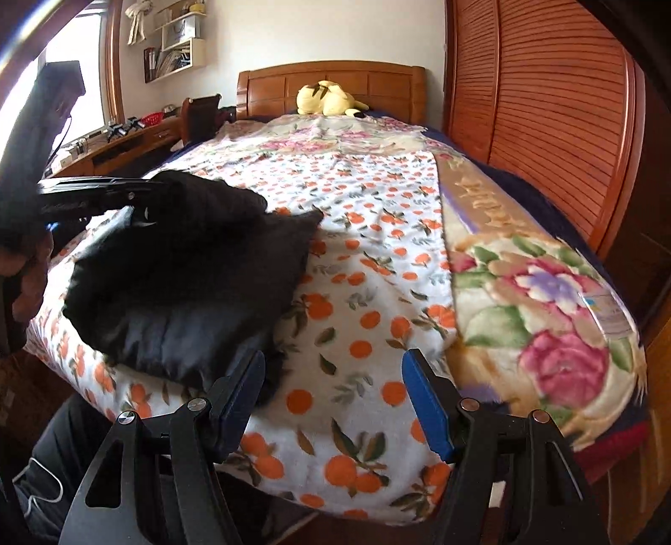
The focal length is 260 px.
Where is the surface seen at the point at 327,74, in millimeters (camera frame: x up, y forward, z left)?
(1497, 1565, 58)

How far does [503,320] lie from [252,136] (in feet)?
5.355

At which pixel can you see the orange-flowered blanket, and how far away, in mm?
(369, 268), 317 mm

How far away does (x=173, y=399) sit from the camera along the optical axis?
0.187 meters

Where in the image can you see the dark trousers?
(187, 286)

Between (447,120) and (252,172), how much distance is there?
1249mm

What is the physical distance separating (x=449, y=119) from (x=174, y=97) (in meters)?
2.357

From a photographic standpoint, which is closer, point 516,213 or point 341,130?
point 516,213

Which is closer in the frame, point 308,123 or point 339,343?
point 339,343

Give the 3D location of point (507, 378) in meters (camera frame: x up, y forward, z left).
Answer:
(-0.089, 0.176, -0.148)

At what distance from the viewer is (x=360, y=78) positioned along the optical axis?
5.119ft

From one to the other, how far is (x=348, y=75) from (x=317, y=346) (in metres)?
2.047

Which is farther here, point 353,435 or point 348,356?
point 348,356

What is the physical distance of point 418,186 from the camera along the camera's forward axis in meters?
0.585

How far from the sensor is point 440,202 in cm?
50.2

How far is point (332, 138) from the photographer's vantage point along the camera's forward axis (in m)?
1.153

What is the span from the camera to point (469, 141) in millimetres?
1024

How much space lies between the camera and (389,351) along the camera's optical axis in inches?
8.41

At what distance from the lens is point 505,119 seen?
0.675m
